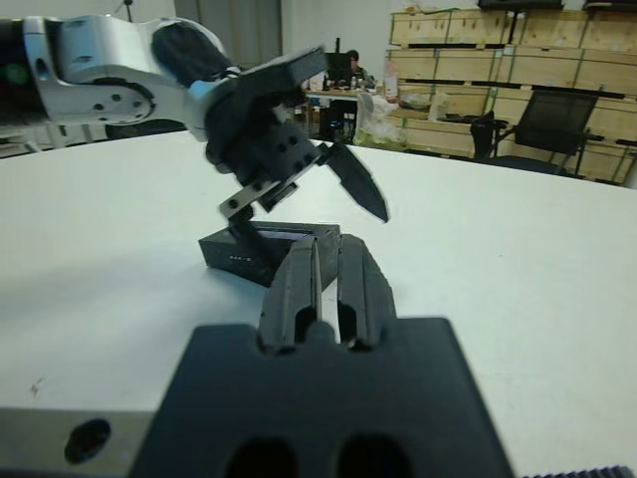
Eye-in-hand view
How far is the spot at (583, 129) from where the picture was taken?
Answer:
approx. 6.3 ft
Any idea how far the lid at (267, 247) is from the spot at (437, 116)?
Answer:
approx. 10.0 ft
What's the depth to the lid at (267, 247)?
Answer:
approx. 0.7 ft
